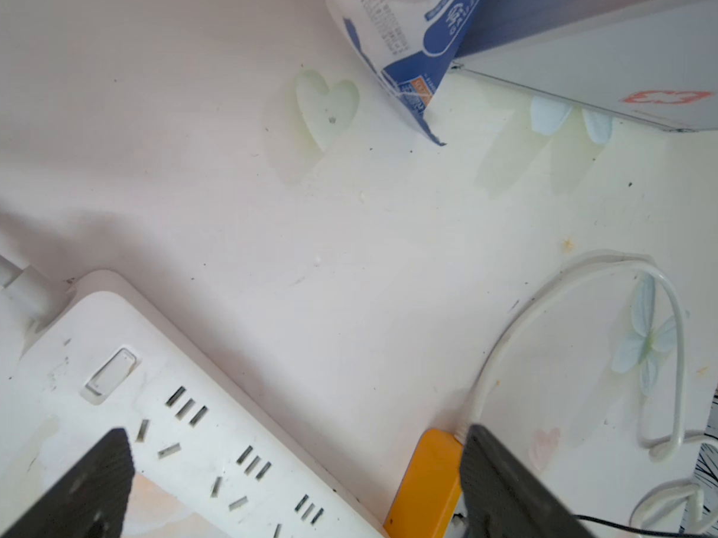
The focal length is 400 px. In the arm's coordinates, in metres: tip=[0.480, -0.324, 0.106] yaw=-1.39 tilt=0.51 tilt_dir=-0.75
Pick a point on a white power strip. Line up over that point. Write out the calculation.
White power strip: pixel (110, 367)
Spot straight below the gripper: (216, 312)
Gap right in the image: about -0.043 m
Gap up in the image: about -0.002 m
Image right, in the arm's axes = (cos(yaw), sin(yaw)) = (cos(-1.39), sin(-1.39)) = (0.180, -0.984)
Image up, in the arm's axes = (-sin(yaw), cos(yaw)) = (0.984, 0.180)
Move = gap right * image right + gap up * image up = -0.043 * (0.180, -0.984) + (-0.002) * (0.984, 0.180) = (-0.010, 0.042) m
Target = tip + move = (0.480, -0.324) + (-0.010, 0.042) = (0.470, -0.282) m
Distance to move = sqrt((-0.010)^2 + 0.042^2) = 0.043 m
Already lined up (within 0.02 m)? 0.043 >= 0.02, so no
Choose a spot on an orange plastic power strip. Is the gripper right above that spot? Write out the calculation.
Orange plastic power strip: pixel (421, 512)
Spot straight below the gripper: (216, 312)
Gap right in the image: about 0.108 m
Gap up in the image: about -0.125 m
Image right, in the arm's axes = (cos(yaw), sin(yaw)) = (cos(-1.39), sin(-1.39)) = (0.180, -0.984)
Image up, in the arm's axes = (-sin(yaw), cos(yaw)) = (0.984, 0.180)
Move = gap right * image right + gap up * image up = 0.108 * (0.180, -0.984) + (-0.125) * (0.984, 0.180) = (-0.104, -0.129) m
Target = tip + move = (0.480, -0.324) + (-0.104, -0.129) = (0.376, -0.453) m
Distance to move = sqrt((-0.104)^2 + (-0.129)^2) = 0.166 m
Lined up (within 0.02 m)? 0.166 >= 0.02, so no
